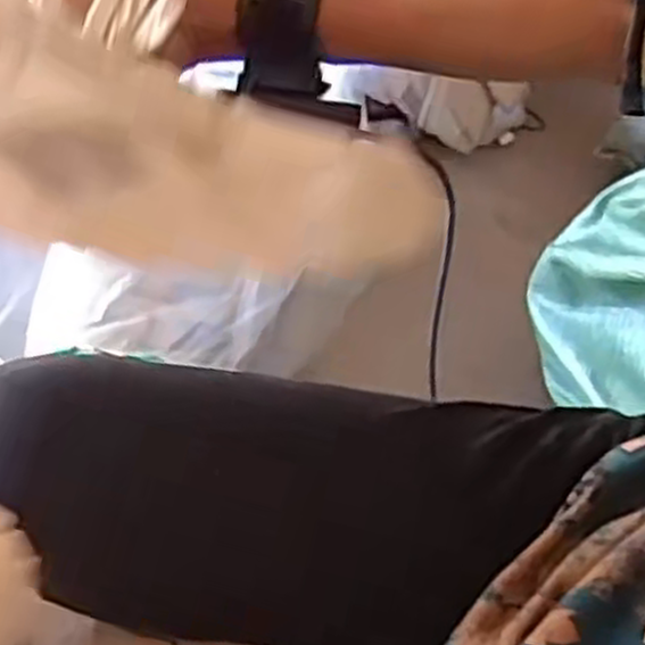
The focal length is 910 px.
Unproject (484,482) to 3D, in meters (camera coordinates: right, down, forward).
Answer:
(0.074, 0.074, 0.422)

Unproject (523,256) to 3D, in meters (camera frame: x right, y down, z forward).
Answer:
(0.210, -0.069, 0.970)

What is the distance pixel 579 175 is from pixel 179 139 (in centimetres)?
69.5

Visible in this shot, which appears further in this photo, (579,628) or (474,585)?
(474,585)

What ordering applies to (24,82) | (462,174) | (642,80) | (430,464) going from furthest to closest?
(462,174), (430,464), (642,80), (24,82)

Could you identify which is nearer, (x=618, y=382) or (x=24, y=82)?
(x=24, y=82)

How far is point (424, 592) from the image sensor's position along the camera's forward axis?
418 mm

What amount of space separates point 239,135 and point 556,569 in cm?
22.7

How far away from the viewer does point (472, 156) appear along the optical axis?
3.111 feet

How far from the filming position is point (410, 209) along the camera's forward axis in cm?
32.4

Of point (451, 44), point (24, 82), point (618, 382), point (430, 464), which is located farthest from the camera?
point (618, 382)

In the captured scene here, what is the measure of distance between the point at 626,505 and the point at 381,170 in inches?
7.58

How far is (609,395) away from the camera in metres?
0.746

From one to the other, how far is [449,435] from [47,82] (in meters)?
0.244

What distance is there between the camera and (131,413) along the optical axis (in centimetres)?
41.3

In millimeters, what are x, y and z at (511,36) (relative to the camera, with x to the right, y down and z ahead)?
(75, -114, 372)

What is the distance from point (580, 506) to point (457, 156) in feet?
1.978

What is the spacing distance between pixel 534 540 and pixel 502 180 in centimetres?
60.2

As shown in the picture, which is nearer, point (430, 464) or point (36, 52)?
point (36, 52)

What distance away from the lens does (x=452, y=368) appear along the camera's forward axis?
99.1cm

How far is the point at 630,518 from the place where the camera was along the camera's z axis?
0.395 meters

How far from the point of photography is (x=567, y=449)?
1.455ft

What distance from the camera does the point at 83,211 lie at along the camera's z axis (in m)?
0.310
